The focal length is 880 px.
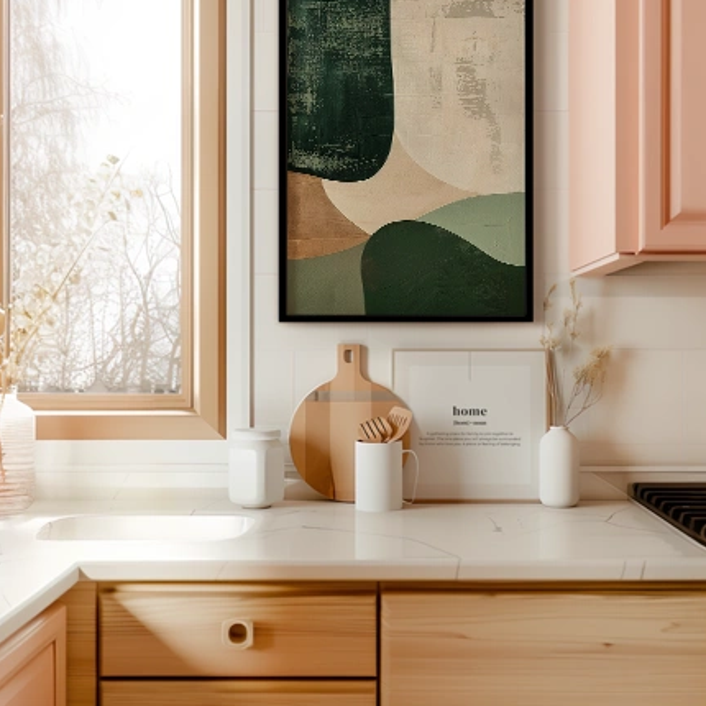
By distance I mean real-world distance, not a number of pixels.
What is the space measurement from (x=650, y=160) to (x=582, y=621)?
78cm

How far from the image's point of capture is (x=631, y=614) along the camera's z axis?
4.42 feet

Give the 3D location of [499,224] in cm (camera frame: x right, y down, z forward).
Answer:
(32, -28, 190)

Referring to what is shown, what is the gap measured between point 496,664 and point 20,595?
71 centimetres

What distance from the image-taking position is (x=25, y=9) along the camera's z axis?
2.09m

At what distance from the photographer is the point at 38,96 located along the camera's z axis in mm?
2085

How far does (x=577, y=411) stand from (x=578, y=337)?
6.5 inches

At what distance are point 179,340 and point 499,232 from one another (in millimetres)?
776

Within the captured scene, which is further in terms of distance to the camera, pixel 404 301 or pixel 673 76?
pixel 404 301

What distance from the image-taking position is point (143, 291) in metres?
2.08

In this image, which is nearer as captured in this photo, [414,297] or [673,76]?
[673,76]

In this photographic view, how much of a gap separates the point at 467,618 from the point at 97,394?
42.8 inches

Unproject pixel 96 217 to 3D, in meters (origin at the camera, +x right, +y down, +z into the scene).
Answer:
(-0.58, -0.31, 2.06)

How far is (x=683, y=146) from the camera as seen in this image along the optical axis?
1489 millimetres

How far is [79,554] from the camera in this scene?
4.76 ft

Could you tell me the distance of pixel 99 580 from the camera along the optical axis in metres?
1.41

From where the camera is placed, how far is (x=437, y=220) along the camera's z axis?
191 cm

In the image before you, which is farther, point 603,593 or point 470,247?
point 470,247

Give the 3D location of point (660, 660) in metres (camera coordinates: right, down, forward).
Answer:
(0.48, 0.48, 1.34)

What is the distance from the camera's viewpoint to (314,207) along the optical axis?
6.35ft

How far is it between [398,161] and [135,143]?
622mm
